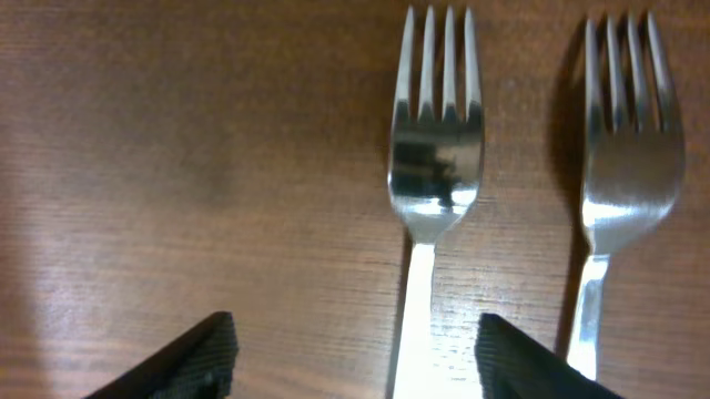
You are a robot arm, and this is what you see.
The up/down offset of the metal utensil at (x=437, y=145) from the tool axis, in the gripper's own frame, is 4 centimeters up.
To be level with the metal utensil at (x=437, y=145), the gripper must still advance 3 centimeters.
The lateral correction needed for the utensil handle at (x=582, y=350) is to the right.
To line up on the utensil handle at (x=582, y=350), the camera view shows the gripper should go down.
